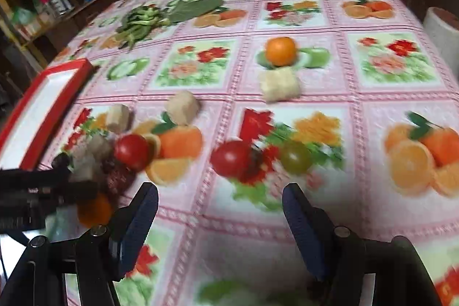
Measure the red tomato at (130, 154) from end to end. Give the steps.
Physical size ≈ 2.9 cm
Endpoints: (124, 164), (142, 136)
Size in pixels = √((142 − 124)² + (164 − 136)²) = 33 px
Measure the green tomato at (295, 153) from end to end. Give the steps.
Physical size ≈ 2.4 cm
Endpoints: (295, 141), (295, 175)
Size in pixels = 175 − 141 = 34 px
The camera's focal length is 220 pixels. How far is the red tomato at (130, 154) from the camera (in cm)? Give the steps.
Distance = focal length × physical size / size in pixels = 220 × 2.9 / 33 = 19.3 cm
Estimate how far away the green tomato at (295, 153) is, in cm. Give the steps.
Distance = focal length × physical size / size in pixels = 220 × 2.4 / 34 = 15.5 cm
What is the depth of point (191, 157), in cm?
19.4
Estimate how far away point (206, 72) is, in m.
0.259
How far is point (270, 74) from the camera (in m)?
0.193
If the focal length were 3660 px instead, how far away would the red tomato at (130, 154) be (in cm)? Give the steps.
Distance = focal length × physical size / size in pixels = 3660 × 2.9 / 33 = 321.6 cm
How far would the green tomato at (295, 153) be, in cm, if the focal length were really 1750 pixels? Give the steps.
Distance = focal length × physical size / size in pixels = 1750 × 2.4 / 34 = 123.5 cm
